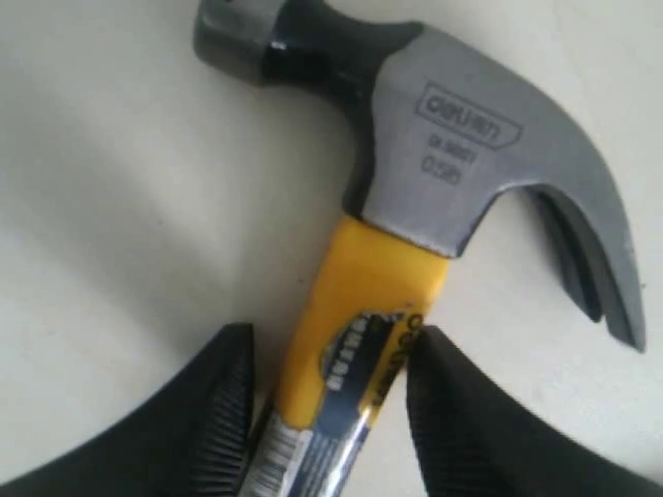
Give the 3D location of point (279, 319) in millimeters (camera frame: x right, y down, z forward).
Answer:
(-12, 22, 119)

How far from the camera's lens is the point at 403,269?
0.10 metres

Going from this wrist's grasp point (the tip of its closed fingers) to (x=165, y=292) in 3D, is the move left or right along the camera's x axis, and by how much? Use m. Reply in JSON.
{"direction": "left", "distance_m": 0.039}

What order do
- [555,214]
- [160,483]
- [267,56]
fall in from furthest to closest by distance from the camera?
[555,214] > [267,56] > [160,483]

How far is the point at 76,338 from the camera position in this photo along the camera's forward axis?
4.58 inches

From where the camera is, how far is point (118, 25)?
0.10 m

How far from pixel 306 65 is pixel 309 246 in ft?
0.13

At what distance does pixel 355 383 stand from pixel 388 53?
0.07 meters

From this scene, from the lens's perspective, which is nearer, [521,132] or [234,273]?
[521,132]

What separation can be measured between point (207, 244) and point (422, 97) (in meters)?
0.06

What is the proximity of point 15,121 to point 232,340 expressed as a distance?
0.207 feet

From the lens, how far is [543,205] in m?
0.12

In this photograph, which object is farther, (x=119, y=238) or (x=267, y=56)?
(x=119, y=238)

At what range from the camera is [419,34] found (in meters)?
0.09

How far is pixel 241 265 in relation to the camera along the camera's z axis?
0.12m

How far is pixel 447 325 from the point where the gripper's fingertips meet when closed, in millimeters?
28

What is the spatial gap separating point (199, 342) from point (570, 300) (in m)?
0.09

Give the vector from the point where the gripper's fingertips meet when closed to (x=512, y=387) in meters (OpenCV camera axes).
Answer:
(0.044, 0.008, 0.008)

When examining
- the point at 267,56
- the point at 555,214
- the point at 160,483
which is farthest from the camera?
the point at 555,214

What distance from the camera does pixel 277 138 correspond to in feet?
0.36

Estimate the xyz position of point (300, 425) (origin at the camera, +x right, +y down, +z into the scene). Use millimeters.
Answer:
(-6, 42, 108)

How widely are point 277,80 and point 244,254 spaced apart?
0.04m

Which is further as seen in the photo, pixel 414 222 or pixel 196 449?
pixel 414 222

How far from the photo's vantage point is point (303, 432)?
108mm

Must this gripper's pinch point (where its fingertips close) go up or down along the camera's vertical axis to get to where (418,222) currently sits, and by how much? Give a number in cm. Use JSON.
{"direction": "up", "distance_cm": 3.3}

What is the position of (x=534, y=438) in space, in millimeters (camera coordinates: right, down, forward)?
(29, 30, 73)

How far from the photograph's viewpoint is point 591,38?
0.363 feet
